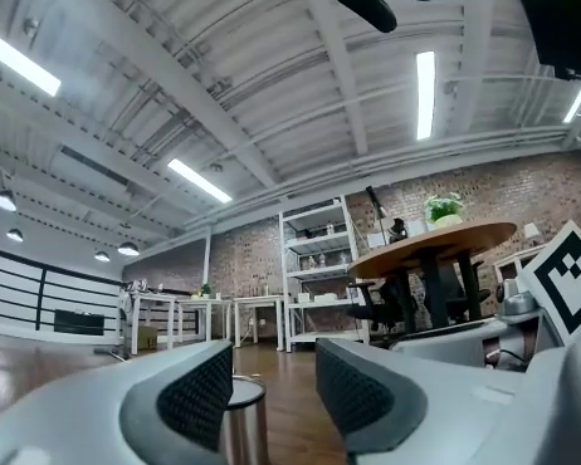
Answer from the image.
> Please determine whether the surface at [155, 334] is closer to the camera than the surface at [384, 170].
Yes.
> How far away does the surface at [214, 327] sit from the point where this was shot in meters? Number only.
3.44
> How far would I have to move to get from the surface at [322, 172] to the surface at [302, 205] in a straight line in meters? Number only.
0.80
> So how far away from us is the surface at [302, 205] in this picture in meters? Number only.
3.58
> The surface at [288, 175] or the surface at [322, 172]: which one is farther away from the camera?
surface at [288, 175]
